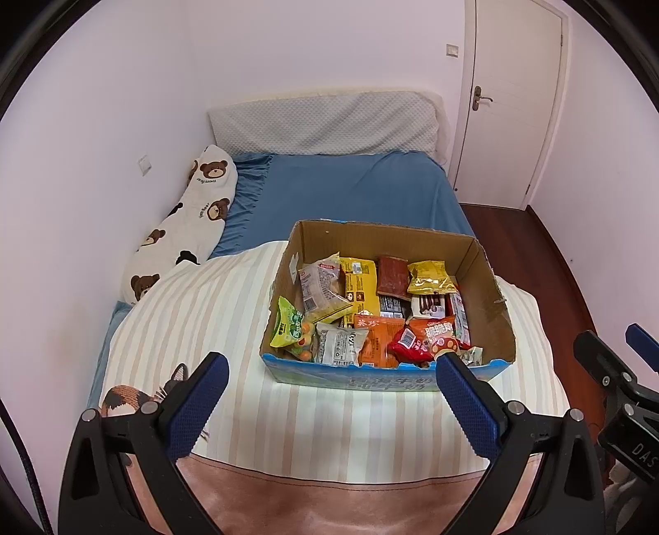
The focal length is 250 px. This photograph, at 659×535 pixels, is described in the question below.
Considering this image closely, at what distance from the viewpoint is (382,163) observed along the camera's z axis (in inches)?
54.44

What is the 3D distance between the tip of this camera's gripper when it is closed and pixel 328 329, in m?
0.26

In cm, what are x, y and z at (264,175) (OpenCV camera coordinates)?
(-37.3, -59.3, 138.5)

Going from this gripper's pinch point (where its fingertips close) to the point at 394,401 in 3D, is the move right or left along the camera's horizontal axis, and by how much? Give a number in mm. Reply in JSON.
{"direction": "right", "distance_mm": 100}

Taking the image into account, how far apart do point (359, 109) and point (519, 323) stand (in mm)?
1434

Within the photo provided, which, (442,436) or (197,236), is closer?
(442,436)

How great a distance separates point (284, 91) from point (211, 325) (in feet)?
4.90

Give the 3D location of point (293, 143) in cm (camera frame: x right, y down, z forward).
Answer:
(-22.0, -86.3, 147.3)

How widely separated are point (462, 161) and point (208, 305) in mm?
1887

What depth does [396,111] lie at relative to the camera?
4.194 feet

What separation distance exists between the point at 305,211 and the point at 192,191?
64.1 centimetres

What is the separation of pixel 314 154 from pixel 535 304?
1.50 meters

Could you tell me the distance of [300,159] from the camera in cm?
146.5

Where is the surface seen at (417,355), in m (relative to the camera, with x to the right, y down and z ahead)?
(0.126, 0.110, 0.329)

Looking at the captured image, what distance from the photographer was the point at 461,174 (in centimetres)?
164.4

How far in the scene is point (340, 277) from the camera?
0.43 m

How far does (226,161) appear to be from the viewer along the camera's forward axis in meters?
1.30

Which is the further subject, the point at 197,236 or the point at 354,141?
the point at 354,141

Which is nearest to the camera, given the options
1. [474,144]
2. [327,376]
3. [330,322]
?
[327,376]

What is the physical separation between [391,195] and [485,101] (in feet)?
3.42

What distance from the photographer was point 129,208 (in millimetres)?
850

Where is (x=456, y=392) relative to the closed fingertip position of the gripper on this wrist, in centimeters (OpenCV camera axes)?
(5.4, 1.3, -4.3)

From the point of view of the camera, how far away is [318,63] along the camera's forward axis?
110.4 cm

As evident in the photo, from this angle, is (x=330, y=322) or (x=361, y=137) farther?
(x=361, y=137)

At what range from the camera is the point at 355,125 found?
137.2 centimetres

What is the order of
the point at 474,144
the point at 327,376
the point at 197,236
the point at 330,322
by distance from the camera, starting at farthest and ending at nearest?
the point at 474,144 → the point at 197,236 → the point at 330,322 → the point at 327,376

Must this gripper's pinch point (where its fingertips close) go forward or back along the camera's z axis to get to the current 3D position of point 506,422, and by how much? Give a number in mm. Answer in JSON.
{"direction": "back", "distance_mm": 74}
